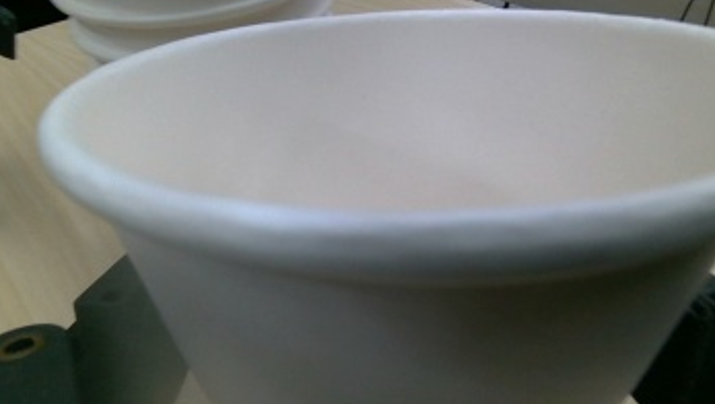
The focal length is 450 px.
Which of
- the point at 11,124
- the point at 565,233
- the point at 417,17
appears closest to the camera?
the point at 565,233

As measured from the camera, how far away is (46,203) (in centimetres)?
26.4

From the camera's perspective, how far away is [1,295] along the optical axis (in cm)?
21.8

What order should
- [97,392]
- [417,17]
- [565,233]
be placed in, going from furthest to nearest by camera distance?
1. [417,17]
2. [97,392]
3. [565,233]

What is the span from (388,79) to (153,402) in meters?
0.100

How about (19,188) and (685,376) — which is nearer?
(685,376)

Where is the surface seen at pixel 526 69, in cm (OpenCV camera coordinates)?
(4.3, -3.4, 11.4)

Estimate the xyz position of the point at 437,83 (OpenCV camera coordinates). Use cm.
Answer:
(2.3, -3.4, 12.9)

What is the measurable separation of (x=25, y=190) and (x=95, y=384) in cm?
26.7

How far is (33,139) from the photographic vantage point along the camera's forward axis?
12.24 inches

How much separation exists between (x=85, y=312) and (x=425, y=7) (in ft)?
1.594

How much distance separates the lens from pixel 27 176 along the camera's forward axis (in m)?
0.282

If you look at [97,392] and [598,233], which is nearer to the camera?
[598,233]

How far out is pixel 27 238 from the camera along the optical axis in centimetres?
24.5

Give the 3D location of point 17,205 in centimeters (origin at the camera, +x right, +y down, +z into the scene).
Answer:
(-20.5, 0.2, 26.3)

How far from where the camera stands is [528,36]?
0.114 meters

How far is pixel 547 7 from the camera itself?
160.5cm

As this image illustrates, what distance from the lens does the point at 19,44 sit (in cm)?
42.0

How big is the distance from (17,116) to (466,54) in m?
0.354

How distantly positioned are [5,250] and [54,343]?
232 mm

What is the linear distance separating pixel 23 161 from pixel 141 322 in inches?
11.70

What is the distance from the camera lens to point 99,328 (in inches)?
2.59

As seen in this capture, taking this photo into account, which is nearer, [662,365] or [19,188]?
[662,365]
